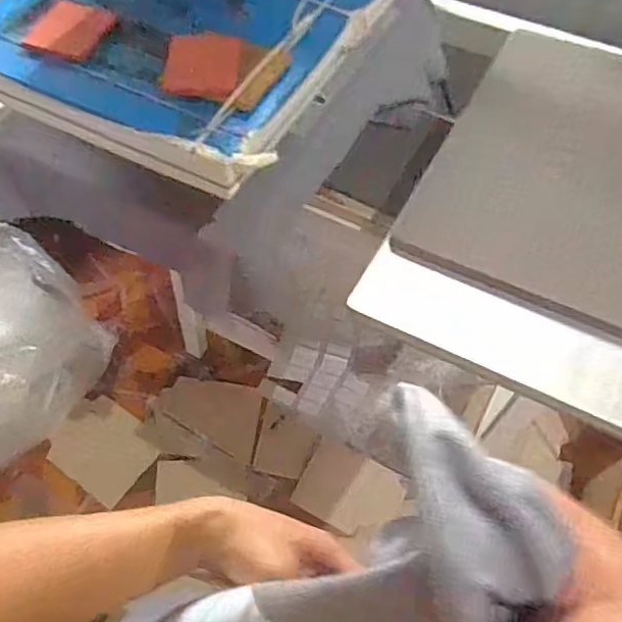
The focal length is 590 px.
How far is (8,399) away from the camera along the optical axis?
1.192 metres

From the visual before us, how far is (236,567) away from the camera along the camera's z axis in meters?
0.383

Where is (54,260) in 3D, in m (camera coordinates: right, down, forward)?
(-0.536, -0.104, 1.204)

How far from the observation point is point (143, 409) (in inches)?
61.73

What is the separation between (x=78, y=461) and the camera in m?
1.466

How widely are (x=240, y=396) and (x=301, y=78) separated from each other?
103.8 centimetres

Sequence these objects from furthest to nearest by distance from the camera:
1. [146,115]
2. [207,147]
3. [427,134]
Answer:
[427,134] > [146,115] > [207,147]

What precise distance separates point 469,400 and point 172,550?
1324 millimetres

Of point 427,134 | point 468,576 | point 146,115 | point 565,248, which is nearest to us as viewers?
point 468,576

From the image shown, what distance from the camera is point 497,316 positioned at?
0.720 meters

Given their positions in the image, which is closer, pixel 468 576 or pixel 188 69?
pixel 468 576

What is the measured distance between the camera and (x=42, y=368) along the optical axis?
122.3 cm

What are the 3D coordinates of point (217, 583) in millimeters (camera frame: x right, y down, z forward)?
(-63, 186, 384)

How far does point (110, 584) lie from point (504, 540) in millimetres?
280

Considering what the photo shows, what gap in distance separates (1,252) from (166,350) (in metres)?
0.557

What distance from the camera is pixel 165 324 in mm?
1624

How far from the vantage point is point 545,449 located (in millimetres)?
1598

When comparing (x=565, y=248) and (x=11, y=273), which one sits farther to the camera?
(x=11, y=273)

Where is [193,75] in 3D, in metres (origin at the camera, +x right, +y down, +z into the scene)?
(-0.132, -0.256, 0.671)

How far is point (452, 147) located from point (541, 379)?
33.2 centimetres

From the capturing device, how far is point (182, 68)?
0.671m

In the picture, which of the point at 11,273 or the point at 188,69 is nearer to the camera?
the point at 188,69

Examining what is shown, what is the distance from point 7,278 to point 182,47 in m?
0.737
